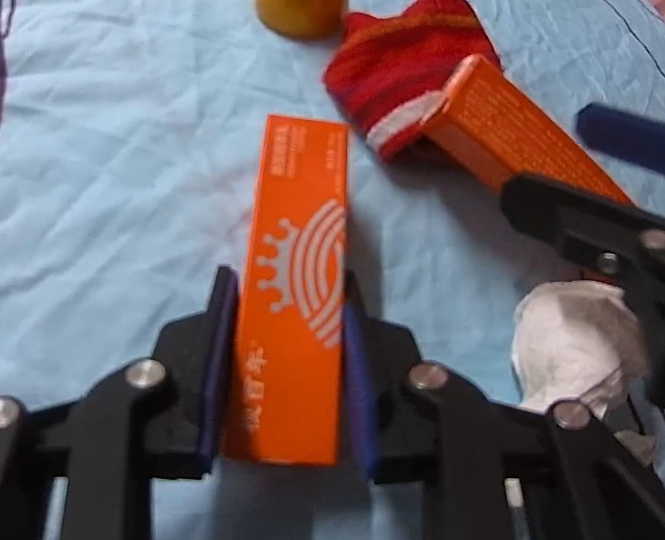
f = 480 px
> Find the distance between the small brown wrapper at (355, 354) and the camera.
I don't see a small brown wrapper.
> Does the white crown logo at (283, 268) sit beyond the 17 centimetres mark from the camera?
No.
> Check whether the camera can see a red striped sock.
Yes.
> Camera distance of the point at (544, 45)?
22 centimetres.
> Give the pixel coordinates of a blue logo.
I'd need a view that shows the blue logo, and this one doesn't.
